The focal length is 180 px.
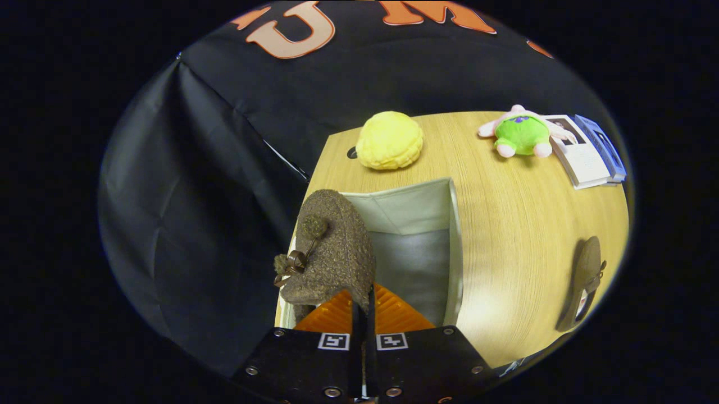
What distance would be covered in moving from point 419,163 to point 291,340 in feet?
1.43

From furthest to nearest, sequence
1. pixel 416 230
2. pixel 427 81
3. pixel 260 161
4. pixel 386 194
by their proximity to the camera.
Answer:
pixel 260 161, pixel 427 81, pixel 416 230, pixel 386 194

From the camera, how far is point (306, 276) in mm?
130

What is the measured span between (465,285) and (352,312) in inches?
9.66

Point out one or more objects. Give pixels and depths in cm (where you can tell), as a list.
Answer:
- white booklet (587, 157)
- light wooden bench (522, 224): 24.8 cm
- yellow puffy plush (389, 140): 34.5 cm

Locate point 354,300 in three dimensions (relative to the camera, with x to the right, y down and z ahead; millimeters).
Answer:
(-7, 71, 111)

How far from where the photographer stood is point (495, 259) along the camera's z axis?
9.77 inches

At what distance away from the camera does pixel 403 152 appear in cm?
34.9

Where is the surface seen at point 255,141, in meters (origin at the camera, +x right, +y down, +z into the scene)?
(-0.451, -0.321, 0.616)

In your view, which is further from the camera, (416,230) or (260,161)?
(260,161)

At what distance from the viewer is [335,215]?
15.8 centimetres

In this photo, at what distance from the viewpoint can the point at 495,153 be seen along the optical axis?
1.100ft

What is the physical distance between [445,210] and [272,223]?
2.466 ft

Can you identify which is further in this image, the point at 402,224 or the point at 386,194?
the point at 402,224

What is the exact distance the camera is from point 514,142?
0.848 ft

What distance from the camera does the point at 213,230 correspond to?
0.50 metres

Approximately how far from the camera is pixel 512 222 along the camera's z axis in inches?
10.27

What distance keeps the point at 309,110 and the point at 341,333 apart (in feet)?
2.43
